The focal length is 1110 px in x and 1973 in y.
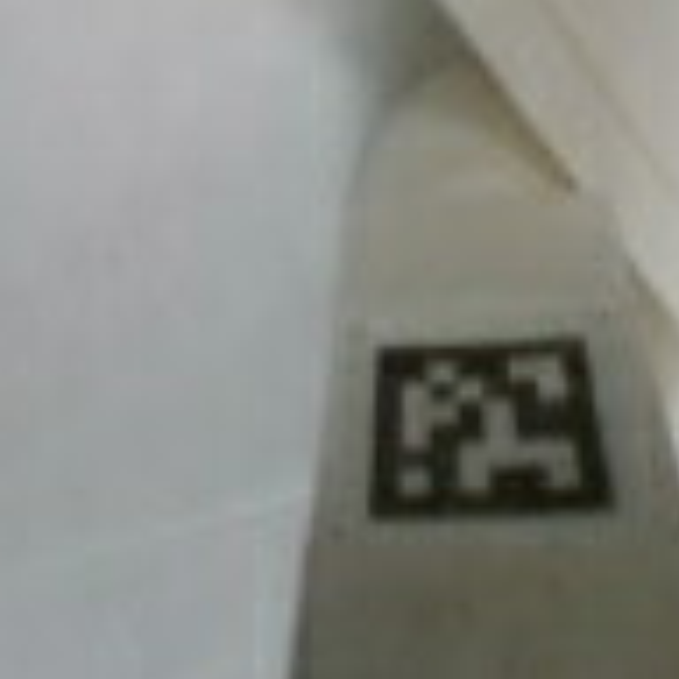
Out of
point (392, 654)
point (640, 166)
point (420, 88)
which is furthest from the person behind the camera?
point (420, 88)

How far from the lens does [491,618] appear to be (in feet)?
0.255

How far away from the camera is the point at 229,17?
156 millimetres

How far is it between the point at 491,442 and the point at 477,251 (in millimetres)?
23

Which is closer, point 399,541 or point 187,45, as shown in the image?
point 399,541

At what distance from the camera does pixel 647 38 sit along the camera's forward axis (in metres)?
0.129

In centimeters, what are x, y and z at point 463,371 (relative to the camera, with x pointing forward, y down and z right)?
(9.7, 0.2, 1.1)

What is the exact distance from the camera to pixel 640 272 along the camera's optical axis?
13.7 cm

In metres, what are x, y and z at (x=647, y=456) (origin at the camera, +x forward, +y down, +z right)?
(0.087, 0.005, 0.025)

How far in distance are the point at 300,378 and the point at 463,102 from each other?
1.39 inches

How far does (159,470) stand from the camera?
17.1 cm

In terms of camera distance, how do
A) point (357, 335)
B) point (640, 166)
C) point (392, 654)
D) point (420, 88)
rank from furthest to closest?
point (420, 88) > point (640, 166) > point (357, 335) > point (392, 654)

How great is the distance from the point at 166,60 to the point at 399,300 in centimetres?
6.2

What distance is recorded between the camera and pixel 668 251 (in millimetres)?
135

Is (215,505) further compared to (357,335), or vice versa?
(215,505)

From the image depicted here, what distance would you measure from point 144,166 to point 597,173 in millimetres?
65

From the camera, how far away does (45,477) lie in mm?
171

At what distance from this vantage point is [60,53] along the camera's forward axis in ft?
0.516

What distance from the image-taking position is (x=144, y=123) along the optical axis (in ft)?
0.522

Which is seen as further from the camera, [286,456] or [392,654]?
[286,456]

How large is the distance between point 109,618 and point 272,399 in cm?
3.3

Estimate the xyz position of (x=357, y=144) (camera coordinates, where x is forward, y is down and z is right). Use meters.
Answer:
(0.159, -0.016, 0.003)
